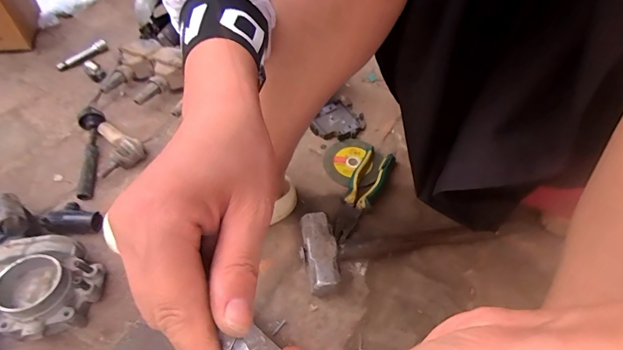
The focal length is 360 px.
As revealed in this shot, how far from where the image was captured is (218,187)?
0.17 meters

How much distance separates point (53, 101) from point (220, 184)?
70.0 cm

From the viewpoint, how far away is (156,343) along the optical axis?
1.230ft

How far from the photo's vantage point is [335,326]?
447 mm

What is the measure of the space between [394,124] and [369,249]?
0.961 ft

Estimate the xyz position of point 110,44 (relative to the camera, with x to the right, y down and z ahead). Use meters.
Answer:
(-0.441, -0.286, 0.836)

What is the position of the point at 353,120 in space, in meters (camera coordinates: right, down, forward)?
(0.082, -0.102, 0.681)

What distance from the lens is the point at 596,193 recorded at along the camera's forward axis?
21.1 centimetres

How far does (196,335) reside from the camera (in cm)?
14.5

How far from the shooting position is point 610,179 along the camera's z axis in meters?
0.20

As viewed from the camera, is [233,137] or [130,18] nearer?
[233,137]

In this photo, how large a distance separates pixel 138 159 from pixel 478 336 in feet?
2.00

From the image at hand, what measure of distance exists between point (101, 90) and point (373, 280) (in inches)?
24.09

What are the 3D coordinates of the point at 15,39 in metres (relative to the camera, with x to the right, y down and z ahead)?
(-0.596, -0.273, 0.779)

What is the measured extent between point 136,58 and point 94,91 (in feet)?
0.32

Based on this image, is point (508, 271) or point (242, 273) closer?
point (242, 273)

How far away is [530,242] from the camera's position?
0.53 m

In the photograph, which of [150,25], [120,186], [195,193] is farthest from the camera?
[150,25]

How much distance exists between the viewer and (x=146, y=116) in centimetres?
69.0

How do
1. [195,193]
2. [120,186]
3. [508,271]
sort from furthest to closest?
1. [120,186]
2. [508,271]
3. [195,193]

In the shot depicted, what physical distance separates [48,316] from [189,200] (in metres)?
0.38

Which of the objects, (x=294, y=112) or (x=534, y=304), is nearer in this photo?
(x=294, y=112)

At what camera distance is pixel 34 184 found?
56.6 centimetres
